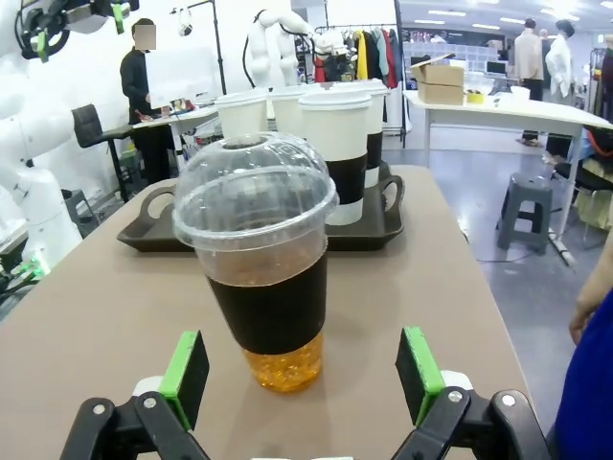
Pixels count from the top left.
Prompt: Relative to the point at (x=203, y=290), how far back does the point at (x=70, y=157) sit? (Unit: m) Roughly is fine. Tell me briefly.
Response: That's about 2.2 metres.

Prompt: Relative to the point at (x=533, y=294), how far back does the point at (x=119, y=196) sit? (Unit: m) Roughly is fine. Tell me briefly.
Response: That's about 1.7 metres.

Prompt: Relative to the point at (x=283, y=140), how far back does the point at (x=488, y=159) sit? (Unit: m) Roughly is fine. Tell me briefly.
Response: That's about 3.2 metres.

Prompt: Find the depth of the point at (x=229, y=428). (Unit: m) Roughly is fine. Tell me briefly.
Response: It's roughly 0.2 metres from the lens.

Prompt: What is the distance between the point at (x=203, y=290) and the point at (x=70, y=157), measured point to point? (Unit: m) Roughly is fine. Tell me briefly.
Response: Close to 3.1 metres.

